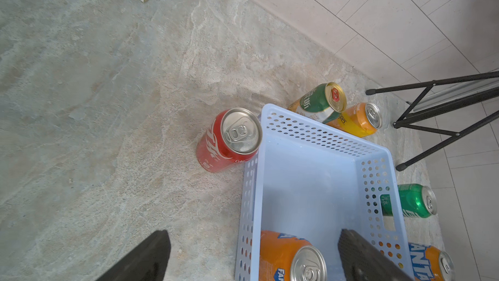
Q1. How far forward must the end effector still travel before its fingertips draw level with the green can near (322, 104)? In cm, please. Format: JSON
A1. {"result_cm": 23.5}

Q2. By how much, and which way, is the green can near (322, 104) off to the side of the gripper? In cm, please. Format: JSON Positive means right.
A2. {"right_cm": 11.4}

